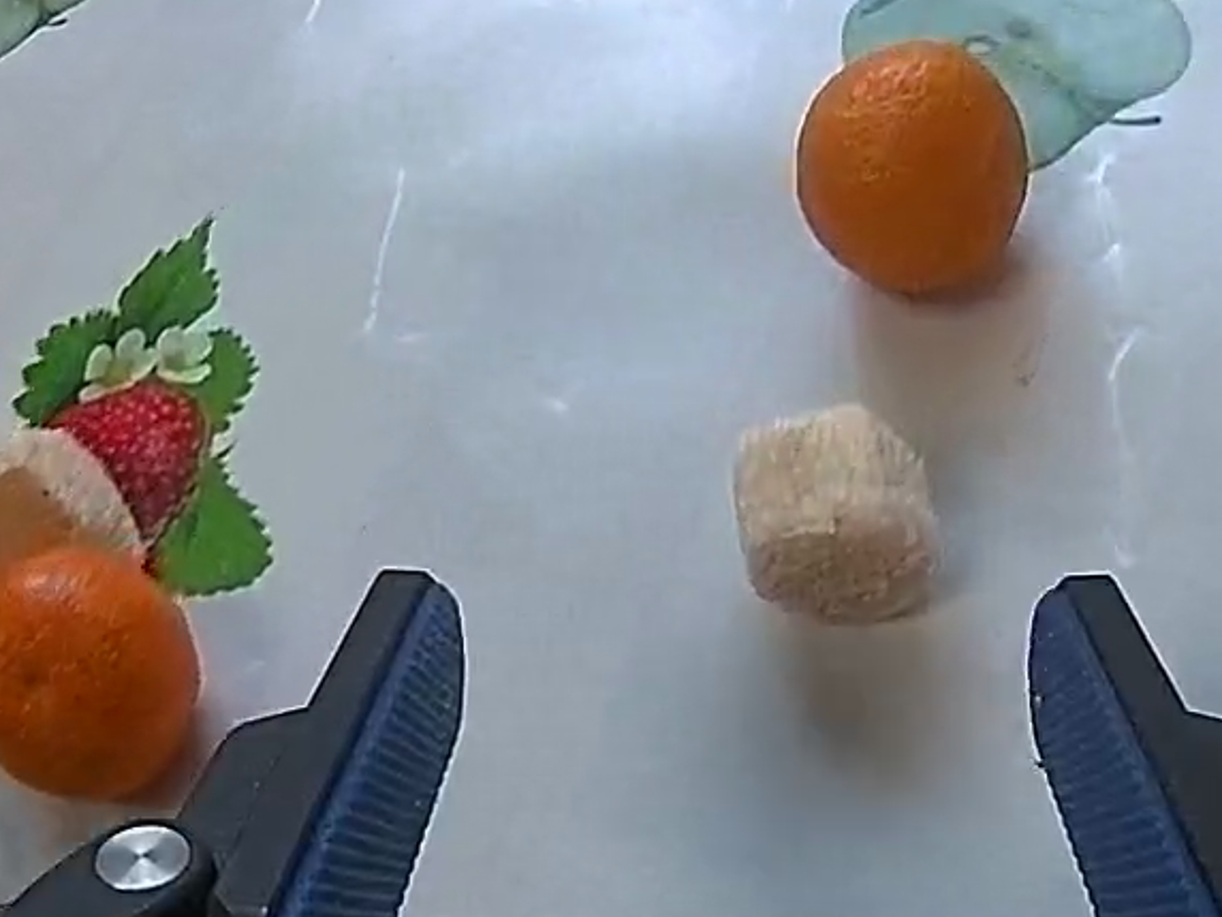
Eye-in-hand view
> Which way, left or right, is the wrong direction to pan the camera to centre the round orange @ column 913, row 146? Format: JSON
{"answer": "left"}
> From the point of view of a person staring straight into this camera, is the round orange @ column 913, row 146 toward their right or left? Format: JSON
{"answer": "left"}
